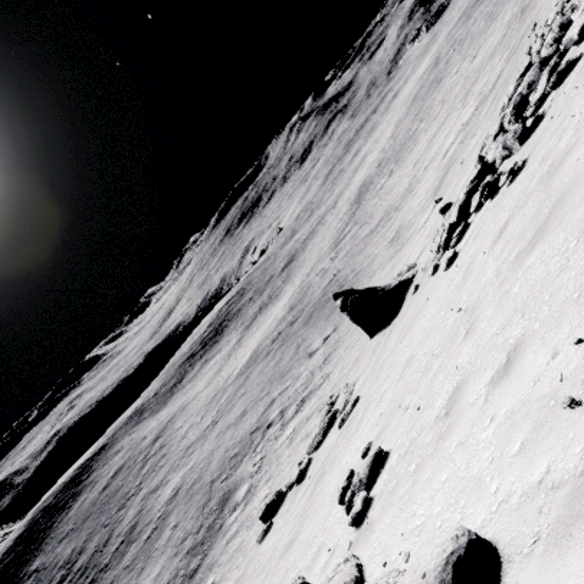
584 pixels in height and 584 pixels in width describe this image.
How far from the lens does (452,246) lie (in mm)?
11990

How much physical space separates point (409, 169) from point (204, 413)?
976 inches

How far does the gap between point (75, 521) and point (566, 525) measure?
2060 inches

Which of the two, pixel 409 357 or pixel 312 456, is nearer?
pixel 409 357

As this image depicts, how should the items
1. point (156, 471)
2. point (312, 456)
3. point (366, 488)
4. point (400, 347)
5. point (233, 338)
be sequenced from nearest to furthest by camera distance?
point (366, 488), point (400, 347), point (312, 456), point (156, 471), point (233, 338)

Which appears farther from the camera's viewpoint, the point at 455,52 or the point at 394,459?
the point at 455,52

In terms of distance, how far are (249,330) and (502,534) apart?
50.1m

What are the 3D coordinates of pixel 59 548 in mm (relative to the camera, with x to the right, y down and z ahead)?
(-22579, 24972, 40937)

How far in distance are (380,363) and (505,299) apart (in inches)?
313

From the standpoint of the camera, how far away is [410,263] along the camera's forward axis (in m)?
20.5

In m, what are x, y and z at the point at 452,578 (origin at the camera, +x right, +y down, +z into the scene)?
(0.93, 1.69, 2.66)

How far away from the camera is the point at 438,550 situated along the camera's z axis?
9.60 feet

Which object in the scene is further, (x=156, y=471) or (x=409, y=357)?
(x=156, y=471)

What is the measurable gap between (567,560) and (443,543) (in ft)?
2.91

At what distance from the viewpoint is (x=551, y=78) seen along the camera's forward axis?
38.6 ft

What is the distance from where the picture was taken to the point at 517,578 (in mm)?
2428

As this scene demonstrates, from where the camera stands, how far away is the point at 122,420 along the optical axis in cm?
6586

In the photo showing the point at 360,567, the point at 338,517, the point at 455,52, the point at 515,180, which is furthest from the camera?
the point at 455,52

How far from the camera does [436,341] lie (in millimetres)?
8083

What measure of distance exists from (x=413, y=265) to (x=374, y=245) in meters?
11.2

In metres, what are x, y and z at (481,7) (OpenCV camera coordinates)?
(20.51, -31.03, 55.74)

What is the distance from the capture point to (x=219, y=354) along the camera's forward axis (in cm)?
5616

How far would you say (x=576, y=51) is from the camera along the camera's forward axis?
38.2ft
